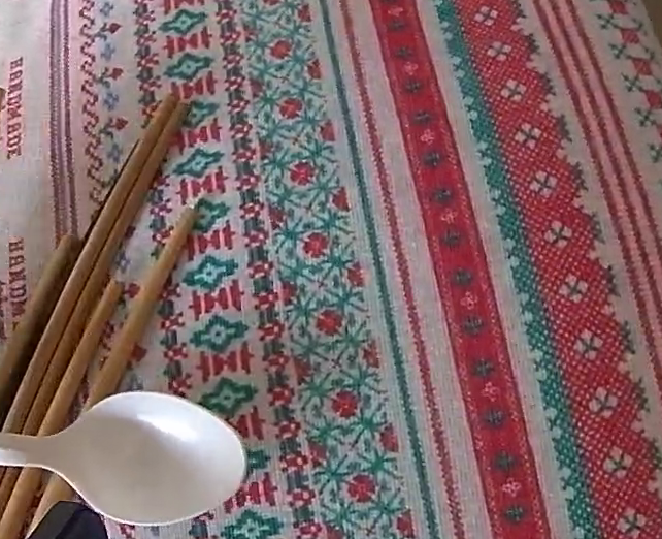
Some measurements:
Question: Depth reading at the spot at pixel <304, 308>? Give it in mm.
Answer: 208

Question: If I'm looking through this camera, how far away is the white spoon seen at <142, 454>? Give it in mm.
Answer: 197

Question: how far apart the white spoon seen at <142, 454> and the spot at pixel <340, 145>
Give it in mm.
Answer: 103

